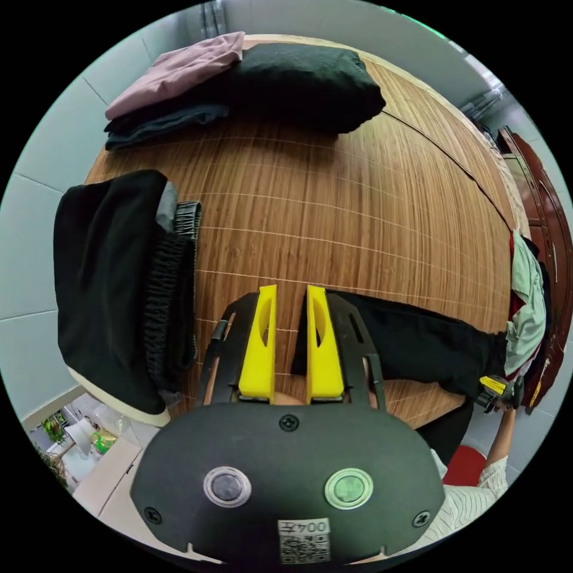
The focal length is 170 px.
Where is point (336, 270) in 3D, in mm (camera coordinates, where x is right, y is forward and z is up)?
(75, 264, 34)

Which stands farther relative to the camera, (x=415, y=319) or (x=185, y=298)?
(x=415, y=319)

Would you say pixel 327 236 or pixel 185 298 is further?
pixel 327 236

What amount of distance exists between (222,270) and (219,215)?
9.1cm

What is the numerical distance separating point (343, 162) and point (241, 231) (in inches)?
9.28

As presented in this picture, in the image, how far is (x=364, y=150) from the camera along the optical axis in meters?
0.260

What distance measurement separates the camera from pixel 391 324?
270mm

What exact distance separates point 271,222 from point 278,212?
0.81 inches

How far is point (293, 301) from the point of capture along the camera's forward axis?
0.259 metres

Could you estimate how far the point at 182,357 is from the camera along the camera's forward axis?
0.167 meters

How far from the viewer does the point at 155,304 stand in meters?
0.147

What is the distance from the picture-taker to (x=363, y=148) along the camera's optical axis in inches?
10.22

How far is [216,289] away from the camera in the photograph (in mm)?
247

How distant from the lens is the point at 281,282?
0.257 metres

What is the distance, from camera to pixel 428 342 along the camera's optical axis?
0.272 meters

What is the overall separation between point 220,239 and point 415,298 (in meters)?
0.375

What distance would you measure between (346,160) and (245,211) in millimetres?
220

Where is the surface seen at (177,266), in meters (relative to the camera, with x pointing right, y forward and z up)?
(-0.125, 0.163, 0.028)

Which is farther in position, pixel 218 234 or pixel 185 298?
pixel 218 234

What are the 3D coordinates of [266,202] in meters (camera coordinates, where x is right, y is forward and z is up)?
(-0.038, 0.249, 0.144)

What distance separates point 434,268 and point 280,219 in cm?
34.3
